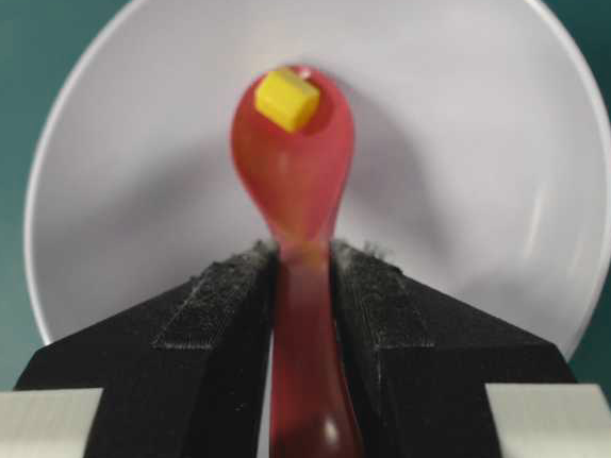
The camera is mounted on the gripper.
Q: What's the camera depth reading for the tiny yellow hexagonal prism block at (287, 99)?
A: About 20 centimetres.
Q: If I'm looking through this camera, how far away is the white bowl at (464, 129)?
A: The white bowl at (464, 129) sits about 21 centimetres away.
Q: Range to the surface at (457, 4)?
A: It's 19 centimetres away.
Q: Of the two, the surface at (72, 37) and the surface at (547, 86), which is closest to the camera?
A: the surface at (547, 86)
